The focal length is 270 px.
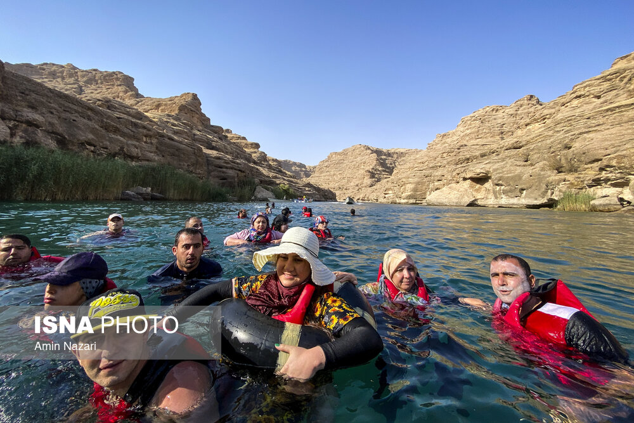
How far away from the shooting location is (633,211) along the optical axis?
22.1 meters

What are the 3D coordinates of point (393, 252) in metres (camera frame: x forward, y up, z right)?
(4.36, -0.67, 1.24)

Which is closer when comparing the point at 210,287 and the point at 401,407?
the point at 401,407

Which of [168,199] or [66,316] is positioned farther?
[168,199]

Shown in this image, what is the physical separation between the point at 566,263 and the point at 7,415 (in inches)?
398

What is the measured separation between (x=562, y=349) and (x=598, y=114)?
42.4 metres

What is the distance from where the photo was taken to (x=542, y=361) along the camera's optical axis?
270 cm

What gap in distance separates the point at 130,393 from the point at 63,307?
1.99 metres

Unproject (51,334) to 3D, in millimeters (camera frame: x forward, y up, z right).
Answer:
(3010, -1382, -2981)

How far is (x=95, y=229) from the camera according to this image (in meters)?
9.50

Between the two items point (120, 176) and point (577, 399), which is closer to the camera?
point (577, 399)

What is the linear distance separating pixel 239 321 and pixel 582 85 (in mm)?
54157

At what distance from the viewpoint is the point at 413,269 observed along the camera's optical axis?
4188 mm

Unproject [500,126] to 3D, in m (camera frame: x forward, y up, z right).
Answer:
(76.38, 24.22, 52.33)

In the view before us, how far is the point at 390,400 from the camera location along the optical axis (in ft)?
7.39

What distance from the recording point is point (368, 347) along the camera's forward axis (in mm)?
1985

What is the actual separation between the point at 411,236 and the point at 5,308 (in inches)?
466

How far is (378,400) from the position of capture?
2252mm

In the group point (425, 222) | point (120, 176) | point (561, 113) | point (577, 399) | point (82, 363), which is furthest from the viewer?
point (561, 113)

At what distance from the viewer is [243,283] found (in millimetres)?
2908

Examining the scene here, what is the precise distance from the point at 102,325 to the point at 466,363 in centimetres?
325

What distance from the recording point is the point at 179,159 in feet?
135

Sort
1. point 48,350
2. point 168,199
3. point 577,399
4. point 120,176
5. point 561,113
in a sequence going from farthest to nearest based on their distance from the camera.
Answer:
point 561,113
point 168,199
point 120,176
point 48,350
point 577,399
